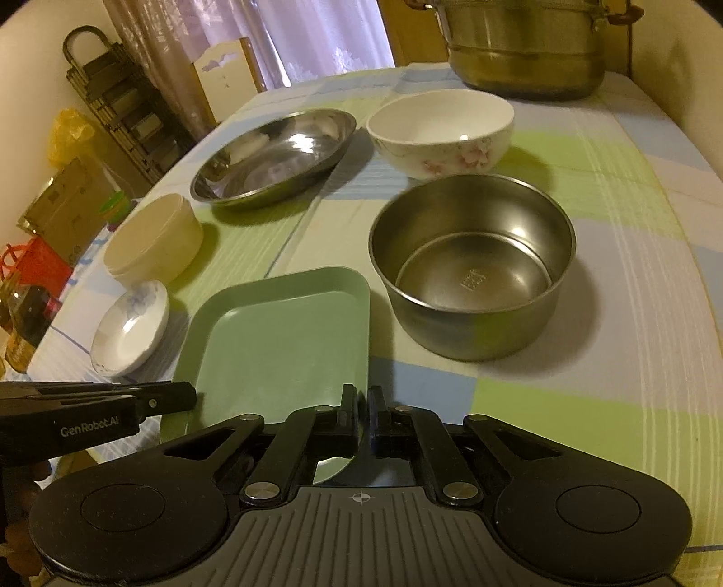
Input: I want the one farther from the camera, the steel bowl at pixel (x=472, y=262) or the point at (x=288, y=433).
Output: The steel bowl at pixel (x=472, y=262)
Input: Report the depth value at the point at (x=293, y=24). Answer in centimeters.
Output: 118.4 centimeters
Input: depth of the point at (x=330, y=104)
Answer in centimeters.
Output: 50.1 centimeters
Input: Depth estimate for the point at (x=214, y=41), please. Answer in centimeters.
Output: 127.9 centimeters
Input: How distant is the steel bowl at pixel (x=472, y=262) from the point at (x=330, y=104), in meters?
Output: 0.448 meters
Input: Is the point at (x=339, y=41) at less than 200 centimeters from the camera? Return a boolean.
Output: True
